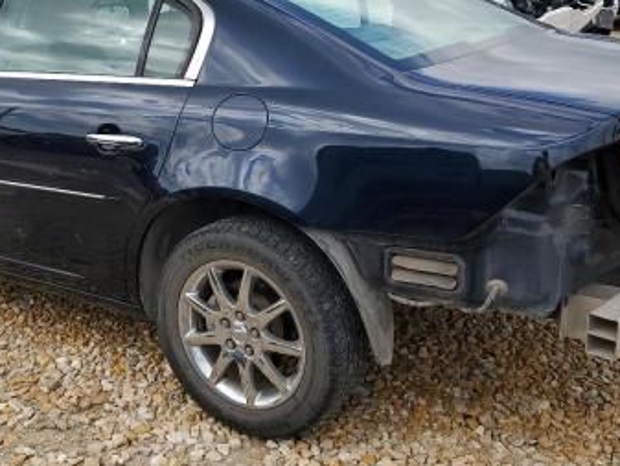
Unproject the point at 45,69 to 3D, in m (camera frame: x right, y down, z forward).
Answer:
(-0.96, -0.59, 3.41)

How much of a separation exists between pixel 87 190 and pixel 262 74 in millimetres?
752

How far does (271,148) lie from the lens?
2889 millimetres

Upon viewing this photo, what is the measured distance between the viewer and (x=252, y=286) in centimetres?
305

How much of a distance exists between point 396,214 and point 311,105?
428 millimetres

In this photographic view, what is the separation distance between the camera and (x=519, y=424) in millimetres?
3300

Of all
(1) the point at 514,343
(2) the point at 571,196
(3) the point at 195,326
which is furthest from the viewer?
(1) the point at 514,343

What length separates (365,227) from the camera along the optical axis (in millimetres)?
2779

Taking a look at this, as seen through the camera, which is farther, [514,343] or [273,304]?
[514,343]

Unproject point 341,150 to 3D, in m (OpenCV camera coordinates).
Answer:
(0.09, -0.24, 2.78)

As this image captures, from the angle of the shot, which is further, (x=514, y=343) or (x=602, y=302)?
(x=514, y=343)

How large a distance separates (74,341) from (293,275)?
53.2 inches

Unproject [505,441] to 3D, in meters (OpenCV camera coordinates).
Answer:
(0.62, 0.67, 3.20)

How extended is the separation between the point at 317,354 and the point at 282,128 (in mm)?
693

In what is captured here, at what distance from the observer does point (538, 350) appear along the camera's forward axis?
12.4ft

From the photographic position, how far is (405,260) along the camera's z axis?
277 centimetres

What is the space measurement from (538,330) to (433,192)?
4.92 ft

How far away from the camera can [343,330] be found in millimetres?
2926

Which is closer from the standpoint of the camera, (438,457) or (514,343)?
(438,457)

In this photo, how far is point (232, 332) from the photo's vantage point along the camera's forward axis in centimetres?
310

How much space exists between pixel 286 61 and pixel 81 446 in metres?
1.43

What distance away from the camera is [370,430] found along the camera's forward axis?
10.6ft

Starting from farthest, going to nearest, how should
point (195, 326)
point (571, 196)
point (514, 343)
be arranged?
1. point (514, 343)
2. point (195, 326)
3. point (571, 196)
